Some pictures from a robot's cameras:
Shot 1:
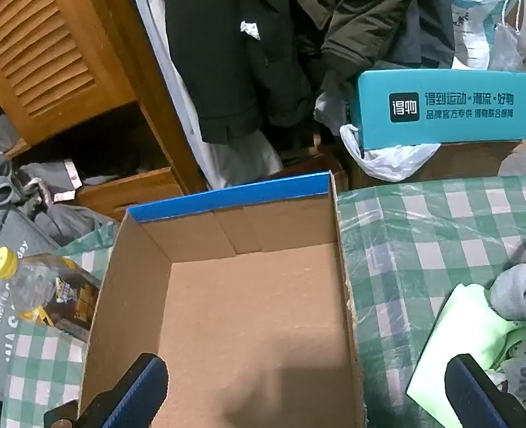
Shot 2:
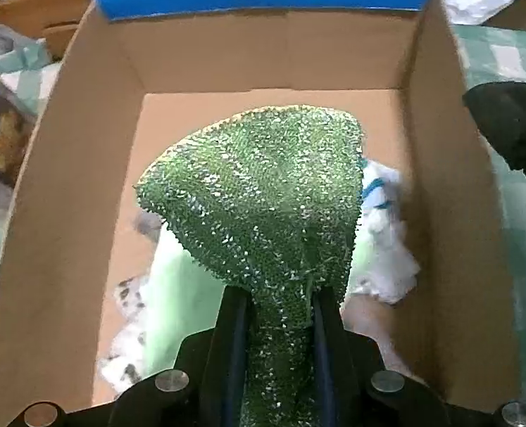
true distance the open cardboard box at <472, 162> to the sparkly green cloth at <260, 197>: 13 centimetres
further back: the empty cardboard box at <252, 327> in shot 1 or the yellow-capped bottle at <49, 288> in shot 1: The empty cardboard box
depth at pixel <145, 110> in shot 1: 70 centimetres
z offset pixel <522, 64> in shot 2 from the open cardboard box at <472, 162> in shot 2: 13 centimetres
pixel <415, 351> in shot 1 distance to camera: 27 centimetres
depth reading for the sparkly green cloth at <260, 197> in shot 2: 11 centimetres
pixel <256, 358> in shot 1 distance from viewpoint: 32 centimetres
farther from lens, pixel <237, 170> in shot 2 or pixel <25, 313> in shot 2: Pixel <25, 313> in shot 2
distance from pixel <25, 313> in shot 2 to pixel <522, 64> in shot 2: 41 centimetres
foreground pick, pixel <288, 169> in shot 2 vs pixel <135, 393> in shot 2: Pixel <135, 393> in shot 2
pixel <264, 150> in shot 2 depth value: 11 centimetres
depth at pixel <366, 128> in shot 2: 31 centimetres
